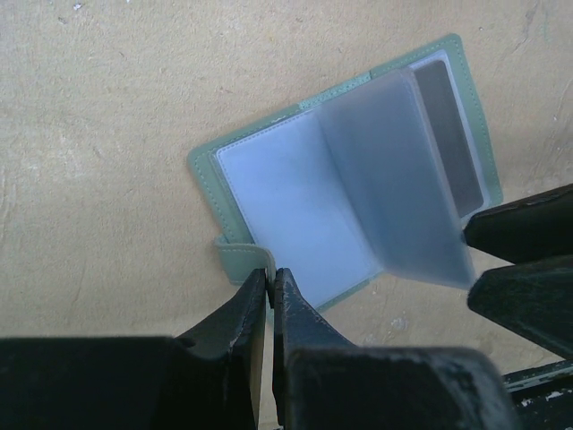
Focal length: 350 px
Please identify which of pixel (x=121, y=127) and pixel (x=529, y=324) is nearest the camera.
pixel (x=529, y=324)

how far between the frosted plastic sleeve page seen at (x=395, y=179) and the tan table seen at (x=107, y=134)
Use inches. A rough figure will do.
about 5 in

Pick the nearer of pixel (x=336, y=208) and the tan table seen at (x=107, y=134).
the tan table seen at (x=107, y=134)

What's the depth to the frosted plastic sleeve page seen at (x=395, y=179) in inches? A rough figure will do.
about 6 in

